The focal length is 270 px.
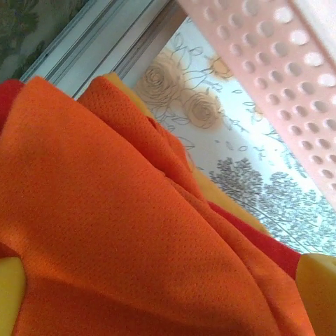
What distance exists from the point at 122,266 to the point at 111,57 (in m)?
0.161

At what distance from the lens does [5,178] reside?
84 mm

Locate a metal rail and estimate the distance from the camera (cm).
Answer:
(97,38), 20.7 cm

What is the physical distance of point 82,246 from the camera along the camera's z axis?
88mm

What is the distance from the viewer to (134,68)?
0.196m

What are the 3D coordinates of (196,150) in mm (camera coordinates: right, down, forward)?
(21, -13, 205)

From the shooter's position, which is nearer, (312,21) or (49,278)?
(49,278)

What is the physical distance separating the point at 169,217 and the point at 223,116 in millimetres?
138

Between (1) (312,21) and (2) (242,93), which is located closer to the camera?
(1) (312,21)

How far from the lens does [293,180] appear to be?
0.235 metres

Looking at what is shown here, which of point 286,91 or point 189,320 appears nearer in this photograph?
point 189,320

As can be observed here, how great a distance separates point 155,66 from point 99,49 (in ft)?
0.154

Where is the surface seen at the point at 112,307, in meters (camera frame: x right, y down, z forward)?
(-0.019, 0.048, 0.092)

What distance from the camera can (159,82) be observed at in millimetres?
196

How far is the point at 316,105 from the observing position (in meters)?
0.178

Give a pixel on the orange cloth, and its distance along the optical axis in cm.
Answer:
[117, 210], 9.1 cm

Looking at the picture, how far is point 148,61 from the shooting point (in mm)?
195

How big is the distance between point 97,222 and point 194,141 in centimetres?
12.9

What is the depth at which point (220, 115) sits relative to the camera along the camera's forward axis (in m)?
0.212
